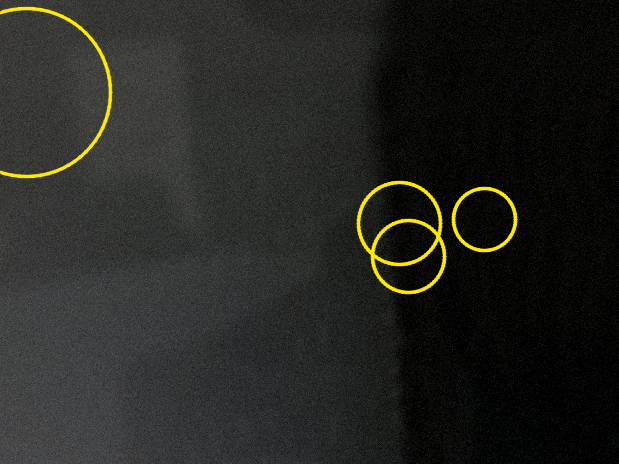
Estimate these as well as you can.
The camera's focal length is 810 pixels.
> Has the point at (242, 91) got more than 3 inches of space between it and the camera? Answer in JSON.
{"value": true}
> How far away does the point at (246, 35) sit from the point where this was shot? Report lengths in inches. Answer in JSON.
{"value_in": 5.8}
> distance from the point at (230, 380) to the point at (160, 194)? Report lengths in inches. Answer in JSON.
{"value_in": 1.6}
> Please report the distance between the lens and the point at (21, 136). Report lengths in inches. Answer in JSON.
{"value_in": 5.1}
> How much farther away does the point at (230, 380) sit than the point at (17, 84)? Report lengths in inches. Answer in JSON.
{"value_in": 1.4}
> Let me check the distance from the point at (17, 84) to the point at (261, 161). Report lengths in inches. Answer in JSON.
{"value_in": 1.8}
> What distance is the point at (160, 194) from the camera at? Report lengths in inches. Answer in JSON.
{"value_in": 5.8}
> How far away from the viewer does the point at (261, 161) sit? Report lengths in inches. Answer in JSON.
{"value_in": 6.1}
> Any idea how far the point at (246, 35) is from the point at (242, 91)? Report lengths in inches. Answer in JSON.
{"value_in": 0.4}
